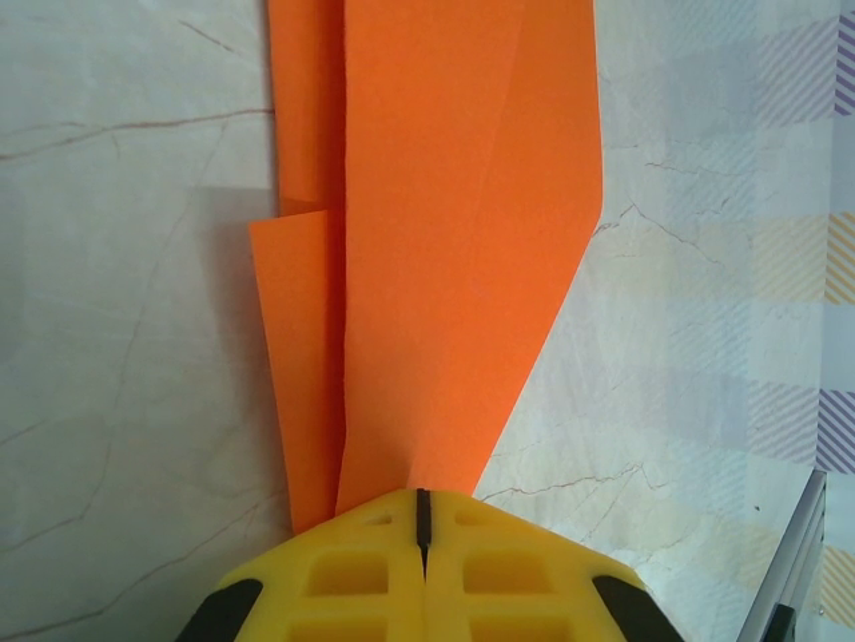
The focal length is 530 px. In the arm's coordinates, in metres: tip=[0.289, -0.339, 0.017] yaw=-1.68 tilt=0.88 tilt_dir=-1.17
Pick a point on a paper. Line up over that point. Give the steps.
Paper: pixel (473, 167)
Where the gripper would land: (404, 513)
Error right in the image ≈ 0.012 m
Error up in the image ≈ 0.064 m
Image right, in the arm's axes = (cos(yaw), sin(yaw)) = (cos(-1.68), sin(-1.68)) = (-0.109, -0.994)
Image up, in the arm's axes = (-sin(yaw), cos(yaw)) = (0.994, -0.109)
Move = error right · image right + error up · image up = 0.012 · (-0.109, -0.994) + 0.064 · (0.994, -0.109) = (0.062, -0.019) m
New position = tip + move = (0.289, -0.339) + (0.062, -0.019) = (0.351, -0.358) m
Distance to move = √(0.062² + (-0.019)²) = 0.065 m
Lined up already (within 0.02 m)? 0.065 ≥ 0.02, so no
